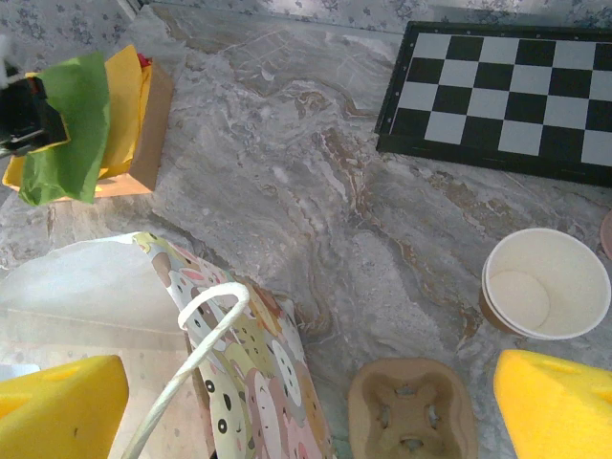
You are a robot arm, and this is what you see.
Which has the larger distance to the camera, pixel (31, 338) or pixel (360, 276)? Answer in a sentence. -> Of pixel (31, 338) and pixel (360, 276), the one with the larger depth is pixel (360, 276).
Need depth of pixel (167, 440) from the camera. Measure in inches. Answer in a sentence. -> Measured from the camera, pixel (167, 440) is 12.6 in away.
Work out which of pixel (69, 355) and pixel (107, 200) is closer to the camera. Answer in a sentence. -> In this photo, of pixel (69, 355) and pixel (107, 200), the one closer to the camera is pixel (69, 355).
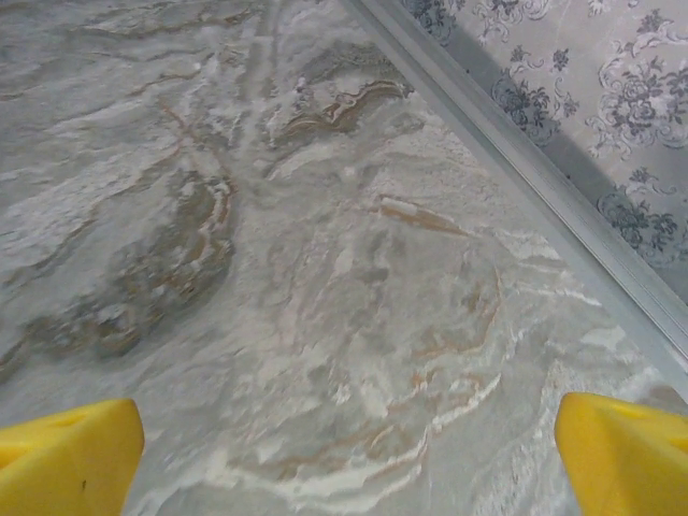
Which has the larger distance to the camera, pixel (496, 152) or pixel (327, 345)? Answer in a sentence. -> Of pixel (496, 152) and pixel (327, 345), the one with the larger depth is pixel (496, 152).
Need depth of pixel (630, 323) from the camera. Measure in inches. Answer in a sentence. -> Measured from the camera, pixel (630, 323) is 8.8 in away.
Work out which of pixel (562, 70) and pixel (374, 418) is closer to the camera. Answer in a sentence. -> In this photo, of pixel (562, 70) and pixel (374, 418), the one closer to the camera is pixel (374, 418).
